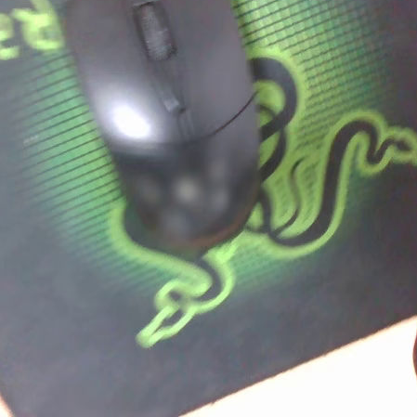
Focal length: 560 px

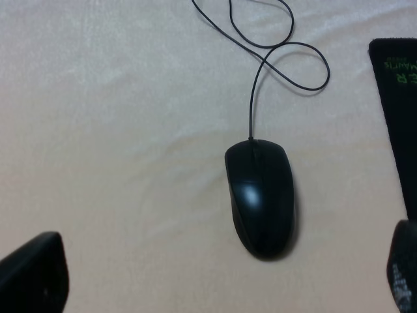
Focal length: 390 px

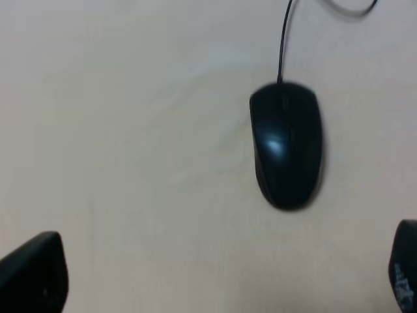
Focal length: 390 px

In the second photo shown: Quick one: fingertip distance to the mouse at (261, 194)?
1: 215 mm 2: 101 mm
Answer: 1
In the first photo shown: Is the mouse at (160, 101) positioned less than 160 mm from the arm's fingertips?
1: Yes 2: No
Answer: 1
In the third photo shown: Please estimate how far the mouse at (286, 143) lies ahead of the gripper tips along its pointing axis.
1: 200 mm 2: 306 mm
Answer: 1
